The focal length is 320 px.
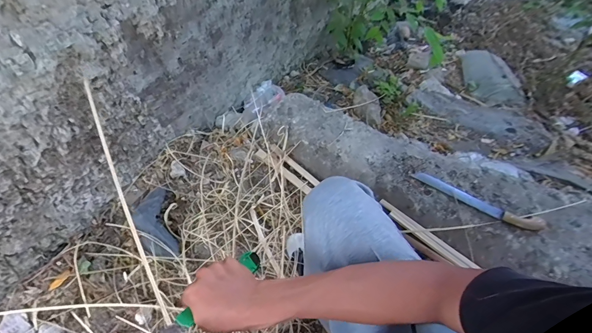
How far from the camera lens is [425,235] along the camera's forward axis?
832 millimetres

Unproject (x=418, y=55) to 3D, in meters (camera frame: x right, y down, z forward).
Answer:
(0.651, -0.592, 1.696)

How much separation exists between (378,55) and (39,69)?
1519 millimetres

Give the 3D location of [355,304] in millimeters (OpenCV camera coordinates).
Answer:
(75, 175, 402)

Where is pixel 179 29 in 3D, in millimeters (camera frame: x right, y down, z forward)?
(-295, -346, 808)

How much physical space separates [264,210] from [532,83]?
1429 mm

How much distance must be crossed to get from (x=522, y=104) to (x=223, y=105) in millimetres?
1281

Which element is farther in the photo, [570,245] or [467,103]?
[467,103]

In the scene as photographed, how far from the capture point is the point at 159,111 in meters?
0.88

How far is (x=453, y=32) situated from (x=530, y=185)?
5.314 ft

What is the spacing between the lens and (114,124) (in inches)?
30.31

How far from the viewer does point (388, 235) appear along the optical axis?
1.564 ft

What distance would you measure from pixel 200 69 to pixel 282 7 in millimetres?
424

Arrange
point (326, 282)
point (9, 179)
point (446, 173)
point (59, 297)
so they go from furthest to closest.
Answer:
point (446, 173), point (59, 297), point (9, 179), point (326, 282)

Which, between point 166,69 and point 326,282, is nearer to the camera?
point 326,282

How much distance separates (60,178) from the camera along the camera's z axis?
713 millimetres

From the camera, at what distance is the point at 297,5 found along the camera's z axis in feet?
4.03

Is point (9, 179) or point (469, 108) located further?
point (469, 108)

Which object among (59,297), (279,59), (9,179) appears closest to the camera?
(9,179)

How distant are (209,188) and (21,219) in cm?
41.6

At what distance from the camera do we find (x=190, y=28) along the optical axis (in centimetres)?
84.3

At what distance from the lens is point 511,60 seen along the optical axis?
1.84 meters

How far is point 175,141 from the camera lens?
0.97m
